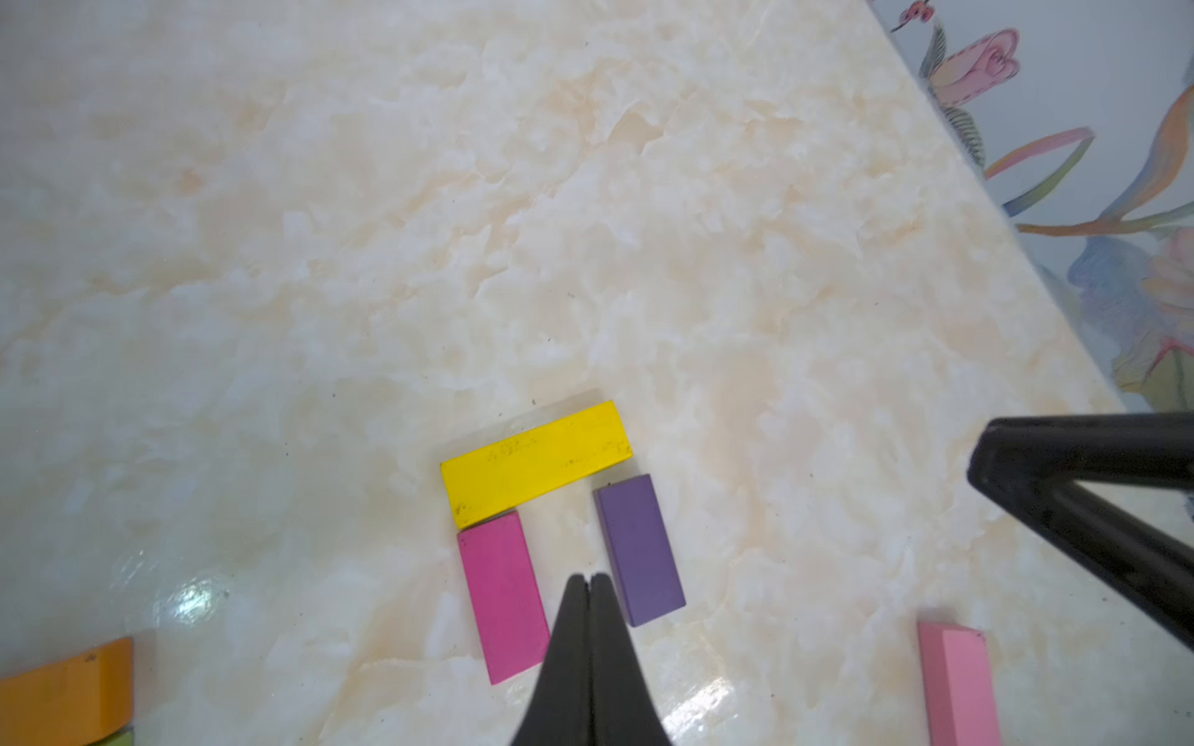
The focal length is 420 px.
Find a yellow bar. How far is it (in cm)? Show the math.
Location: (516, 470)
Edge pixels: (449, 497), (623, 430)
Apparent span = √((623 − 449)² + (497 − 430)²) = 186 px
Physical span ≈ 8.8 cm
Distance = focal length × physical span ÷ apparent span = 420 × 8.8 ÷ 186 = 19.9 cm
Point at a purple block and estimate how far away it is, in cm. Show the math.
Location: (627, 506)
Edge pixels: (610, 558), (668, 542)
Apparent span = √((668 − 610)² + (558 − 542)²) = 60 px
Physical span ≈ 3.0 cm
Distance = focal length × physical span ÷ apparent span = 420 × 3.0 ÷ 60 = 21.0 cm
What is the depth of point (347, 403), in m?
0.20
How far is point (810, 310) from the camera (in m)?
0.28
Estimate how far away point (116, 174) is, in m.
0.21
